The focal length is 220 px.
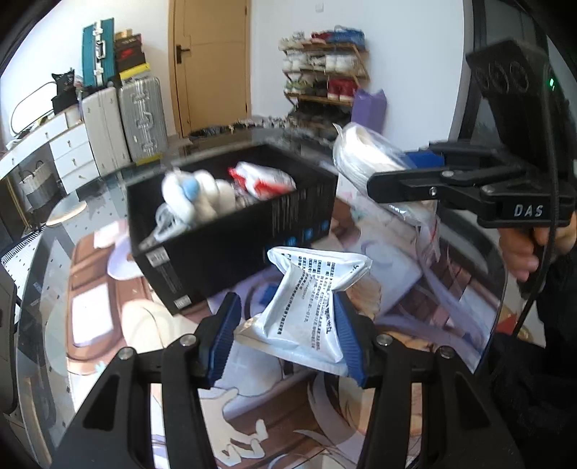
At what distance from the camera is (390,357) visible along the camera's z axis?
65 millimetres

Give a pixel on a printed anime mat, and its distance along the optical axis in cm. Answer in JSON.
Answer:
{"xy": [108, 325], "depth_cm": 14.8}

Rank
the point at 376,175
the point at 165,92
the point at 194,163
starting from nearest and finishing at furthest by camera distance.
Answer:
the point at 376,175
the point at 194,163
the point at 165,92

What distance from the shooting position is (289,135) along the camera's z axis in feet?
1.975

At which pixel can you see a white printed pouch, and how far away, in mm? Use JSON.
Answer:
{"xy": [310, 307], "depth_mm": 129}

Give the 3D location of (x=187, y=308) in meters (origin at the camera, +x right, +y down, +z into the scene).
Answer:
(-0.087, 0.059, 0.172)

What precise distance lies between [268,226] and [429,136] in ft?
5.064

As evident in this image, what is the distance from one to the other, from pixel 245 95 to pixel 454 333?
110.77 inches

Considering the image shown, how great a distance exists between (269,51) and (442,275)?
253.1cm

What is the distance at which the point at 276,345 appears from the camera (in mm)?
115

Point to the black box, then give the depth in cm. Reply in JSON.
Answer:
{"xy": [231, 249], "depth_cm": 16.6}

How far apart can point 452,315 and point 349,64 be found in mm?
1553

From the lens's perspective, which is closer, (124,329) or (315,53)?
(124,329)

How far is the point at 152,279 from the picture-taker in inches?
5.20

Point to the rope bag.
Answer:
[364, 155]

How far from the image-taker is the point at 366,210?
0.968ft

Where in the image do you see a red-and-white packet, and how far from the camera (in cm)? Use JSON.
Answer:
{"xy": [263, 179], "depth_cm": 20.8}

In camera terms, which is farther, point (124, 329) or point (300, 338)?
point (124, 329)

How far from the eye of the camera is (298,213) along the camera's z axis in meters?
0.193

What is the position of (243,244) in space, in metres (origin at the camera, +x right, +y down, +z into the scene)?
(-0.035, 0.004, 0.171)

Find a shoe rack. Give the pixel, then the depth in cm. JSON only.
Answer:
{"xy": [325, 72], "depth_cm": 120.2}

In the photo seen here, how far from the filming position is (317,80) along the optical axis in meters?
1.425

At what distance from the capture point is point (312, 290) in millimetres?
136
